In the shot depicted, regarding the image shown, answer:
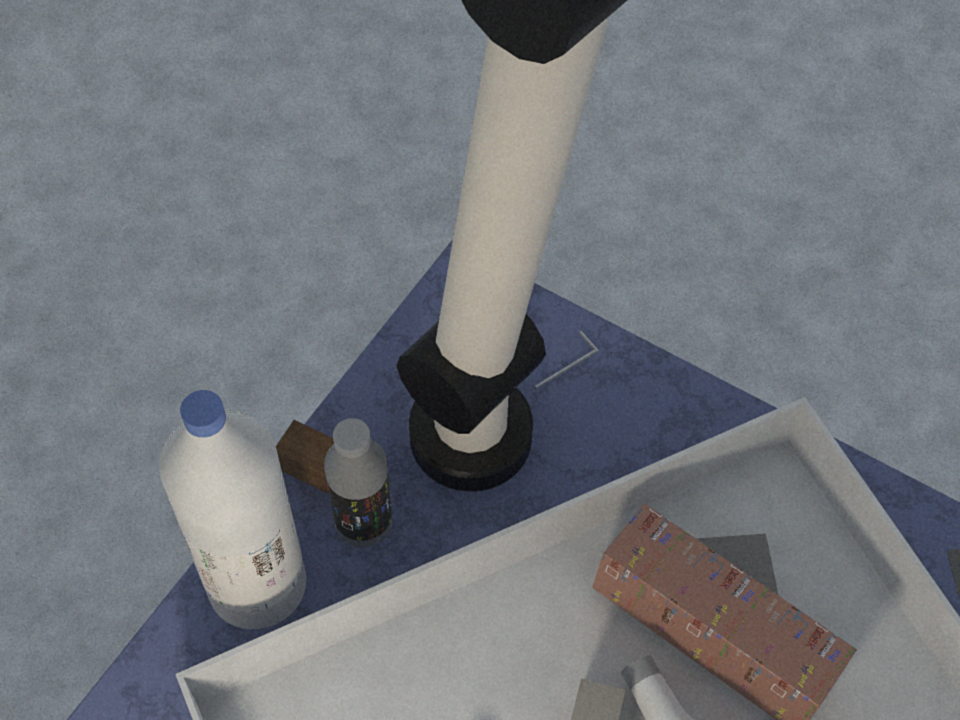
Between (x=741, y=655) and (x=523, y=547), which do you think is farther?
(x=523, y=547)

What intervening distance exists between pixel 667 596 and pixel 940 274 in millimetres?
1305

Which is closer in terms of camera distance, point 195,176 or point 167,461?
point 167,461

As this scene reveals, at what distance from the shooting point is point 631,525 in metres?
1.199

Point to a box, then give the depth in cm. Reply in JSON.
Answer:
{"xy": [721, 617], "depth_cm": 115.7}

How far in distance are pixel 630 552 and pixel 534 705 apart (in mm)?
154

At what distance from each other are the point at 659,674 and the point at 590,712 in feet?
0.239

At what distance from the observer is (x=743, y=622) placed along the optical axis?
1.156 m

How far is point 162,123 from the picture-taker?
7.982 ft

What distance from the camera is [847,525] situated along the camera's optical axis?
1279 mm

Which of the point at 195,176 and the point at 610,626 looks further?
the point at 195,176

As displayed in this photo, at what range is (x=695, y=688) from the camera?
1.201m

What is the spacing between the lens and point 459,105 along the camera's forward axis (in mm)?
2461

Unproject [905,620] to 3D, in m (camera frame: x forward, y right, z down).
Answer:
(1.236, 0.375, 0.229)

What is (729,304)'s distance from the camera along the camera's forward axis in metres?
2.243

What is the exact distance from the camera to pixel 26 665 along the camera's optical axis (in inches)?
75.43

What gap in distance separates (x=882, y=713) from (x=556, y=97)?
651 millimetres

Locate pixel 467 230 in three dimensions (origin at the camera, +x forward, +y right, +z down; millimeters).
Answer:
(989, -9, -91)

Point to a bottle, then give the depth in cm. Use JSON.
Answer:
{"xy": [234, 512], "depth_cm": 103.7}
